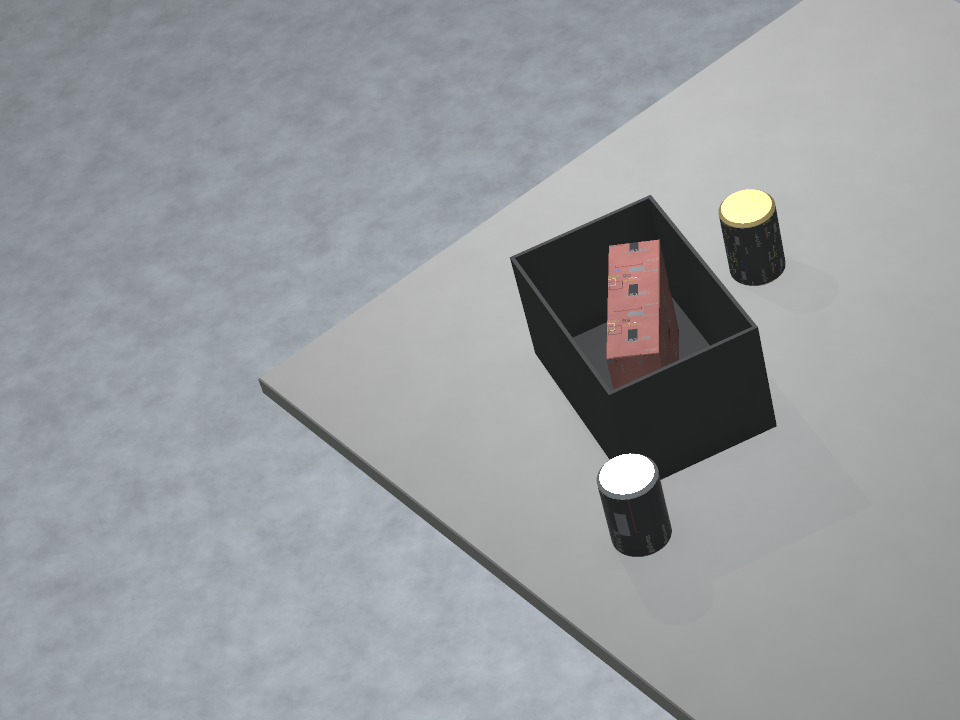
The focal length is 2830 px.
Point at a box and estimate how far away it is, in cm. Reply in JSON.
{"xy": [639, 313], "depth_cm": 346.0}
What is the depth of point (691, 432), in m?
3.452
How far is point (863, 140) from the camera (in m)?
3.865
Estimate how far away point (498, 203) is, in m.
5.234
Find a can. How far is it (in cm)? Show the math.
Pixel: (634, 505)
Endpoints: (622, 455), (647, 555)
Size in pixels = √((647 - 622)² + (555 - 455)²) = 103 px
True size ≈ 12.5 cm
Distance from the camera = focal length × true size / size in pixels = 2830 × 12.5 / 103 = 343.4 cm
